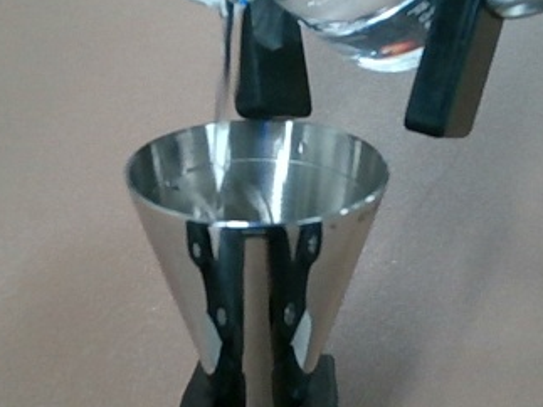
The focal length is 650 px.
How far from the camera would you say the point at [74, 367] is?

21.3 cm

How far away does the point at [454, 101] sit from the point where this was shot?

12.7 cm

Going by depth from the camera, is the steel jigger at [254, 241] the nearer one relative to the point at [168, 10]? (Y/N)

Y

